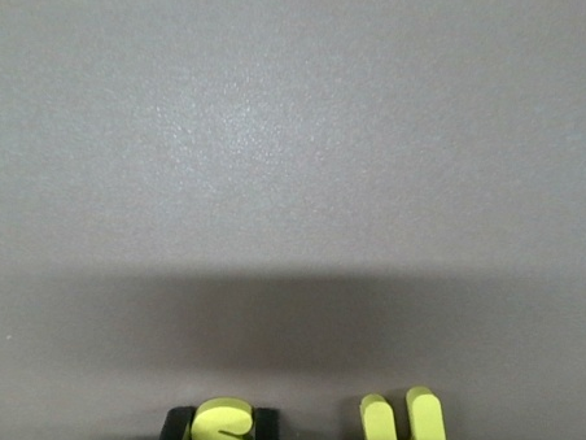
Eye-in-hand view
Measure the spot at pixel (396,245) to the spot at pixel (380,257), straight line. [cm] Leave out the unit.
Answer:
0.6
Measure the spot at pixel (545,55) to the spot at pixel (39,270), straight line. [cm] Leave out the unit.
Answer:
16.8
Measure the spot at pixel (444,127) to the spot at pixel (493,171), straight line. [cm] Leave out the unit.
Answer:
2.0
From where this photo was taken, how far away is the spot at pixel (444,127)? [cm] Leave out the unit.
Answer:
15.8
From the camera, how far is the spot at pixel (385,378)? [cm] Leave out the unit.
Answer:
15.7
Please tell me the depth of the spot at pixel (396,245) as seen from the camera. [cm] Leave out the unit.
Answer:
15.7
Estimate the camera's range to the spot at pixel (545,55). [cm] Leave out the unit.
Answer:
16.0
Depth reading at the spot at pixel (493,171)? [cm] Leave out the unit.
Answer:
15.9
